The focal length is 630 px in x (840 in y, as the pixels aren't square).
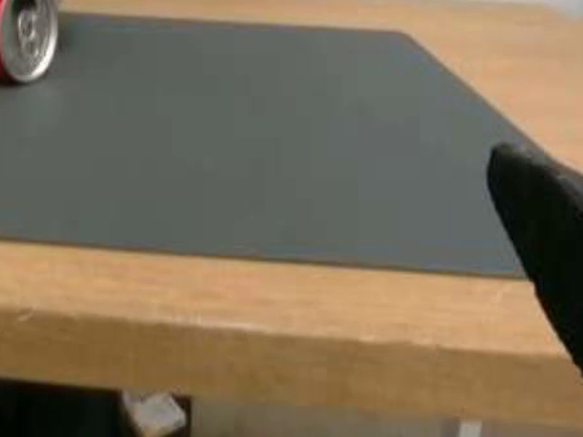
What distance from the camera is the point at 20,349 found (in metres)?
0.196

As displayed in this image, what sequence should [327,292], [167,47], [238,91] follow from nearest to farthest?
[327,292]
[238,91]
[167,47]

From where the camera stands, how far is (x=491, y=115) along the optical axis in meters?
0.414

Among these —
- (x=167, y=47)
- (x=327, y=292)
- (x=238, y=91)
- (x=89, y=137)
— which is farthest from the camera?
(x=167, y=47)

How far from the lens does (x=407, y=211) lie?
0.284 metres

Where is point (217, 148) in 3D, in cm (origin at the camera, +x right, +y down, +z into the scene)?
(-3.8, -2.7, 31.9)

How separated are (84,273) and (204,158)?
4.06 inches

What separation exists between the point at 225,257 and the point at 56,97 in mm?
177

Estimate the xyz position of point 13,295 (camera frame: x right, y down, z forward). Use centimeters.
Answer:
(-9.1, 2.0, 19.6)

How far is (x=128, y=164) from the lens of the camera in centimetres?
28.8

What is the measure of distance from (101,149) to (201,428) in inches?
43.89

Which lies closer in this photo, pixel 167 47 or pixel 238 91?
pixel 238 91

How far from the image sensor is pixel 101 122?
0.329m

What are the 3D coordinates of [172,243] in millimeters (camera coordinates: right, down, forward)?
(-45, 7, 236)

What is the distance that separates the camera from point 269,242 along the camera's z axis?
247mm

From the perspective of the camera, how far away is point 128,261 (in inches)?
8.78

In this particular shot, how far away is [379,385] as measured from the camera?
0.213m

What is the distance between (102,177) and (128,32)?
268mm

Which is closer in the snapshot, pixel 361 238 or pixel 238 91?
pixel 361 238

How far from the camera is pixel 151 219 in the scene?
249mm

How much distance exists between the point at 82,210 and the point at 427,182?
162 mm

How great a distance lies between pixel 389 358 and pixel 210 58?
29.2cm
